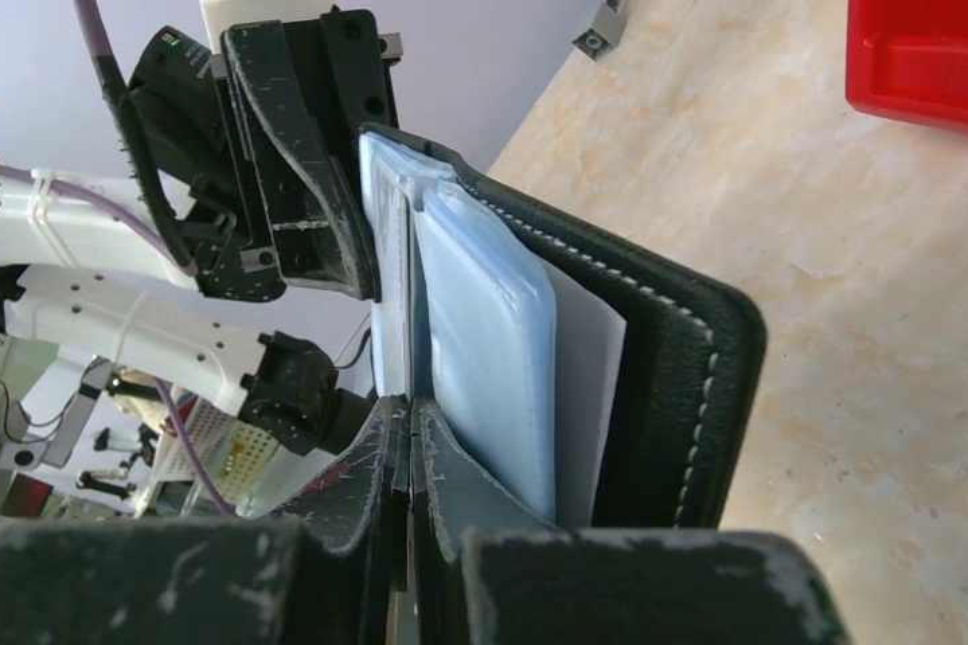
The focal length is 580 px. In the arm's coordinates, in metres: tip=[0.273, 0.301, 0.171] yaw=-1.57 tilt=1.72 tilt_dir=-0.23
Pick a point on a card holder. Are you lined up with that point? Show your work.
Card holder: pixel (695, 328)
Spot straight below the gripper: (787, 598)
Offset right in the image ≈ 0.067 m, ignoring height (the point only appears left of the landing spot because of the viewpoint)
Offset up in the image ≈ -0.041 m, ignoring height (the point only appears above the landing spot because of the viewpoint)
Image right, in the arm's axes = (cos(yaw), sin(yaw)) = (cos(-1.57), sin(-1.57)) = (0.001, -1.000)
Image up, in the arm's axes = (-sin(yaw), cos(yaw)) = (1.000, 0.001)
Move = offset right · image right + offset up · image up = 0.067 · (0.001, -1.000) + (-0.041) · (1.000, 0.001) = (-0.041, -0.067) m
New position = tip + move = (0.273, 0.301) + (-0.041, -0.067) = (0.232, 0.234) m
Length of the move = √((-0.041)² + (-0.067)²) = 0.079 m
Lined up (within 0.02 m)? 0.079 ≥ 0.02, so no
